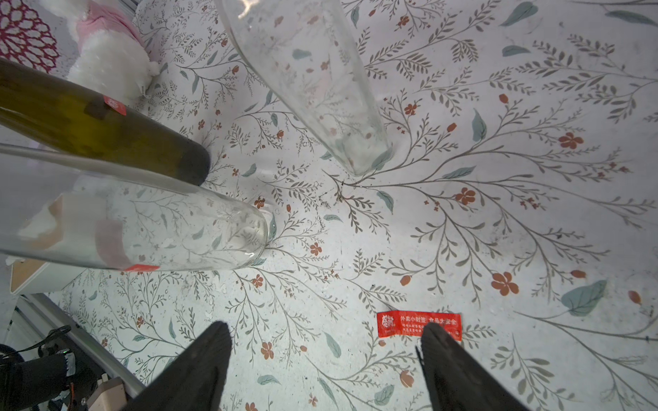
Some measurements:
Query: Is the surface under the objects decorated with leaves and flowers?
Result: Yes, the surface has a pattern of leaves and flowers.
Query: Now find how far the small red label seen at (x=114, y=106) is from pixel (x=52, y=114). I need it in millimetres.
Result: Straight line: 53 millimetres.
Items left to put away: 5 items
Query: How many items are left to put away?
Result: There are 5 items left to put away.
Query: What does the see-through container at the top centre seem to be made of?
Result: It seems to be made of clear glass.
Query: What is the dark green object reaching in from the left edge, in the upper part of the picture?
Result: A green bottle
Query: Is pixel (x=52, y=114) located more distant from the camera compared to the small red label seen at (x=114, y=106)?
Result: No.
